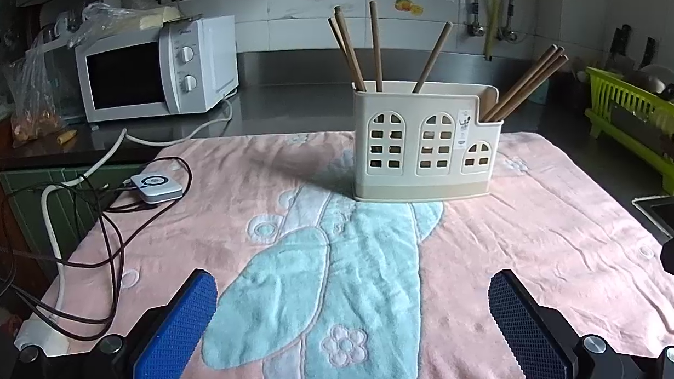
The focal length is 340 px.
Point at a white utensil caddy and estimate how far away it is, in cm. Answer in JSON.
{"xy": [427, 145], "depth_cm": 40.3}
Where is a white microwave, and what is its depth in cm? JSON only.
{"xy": [180, 65], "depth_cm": 73.3}
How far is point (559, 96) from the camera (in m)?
0.998
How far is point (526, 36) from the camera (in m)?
1.079
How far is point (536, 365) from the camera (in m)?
0.069
